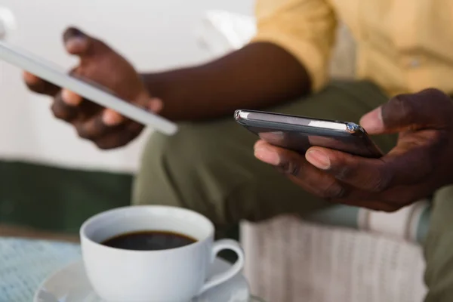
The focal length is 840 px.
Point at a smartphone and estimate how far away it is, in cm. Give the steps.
Position in the image: (308, 133)
Opposite edges: (235, 119), (380, 151)
Size in pixels = sqrt((380 - 235)^2 + (151 - 119)^2) = 148 px
Physical size ≈ 9.5 cm
Distance from the camera = focal length * physical size / size in pixels = 840 * 9.5 / 148 = 53.9 cm
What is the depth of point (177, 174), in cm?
76.3
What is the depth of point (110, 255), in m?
0.567
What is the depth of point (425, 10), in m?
0.774
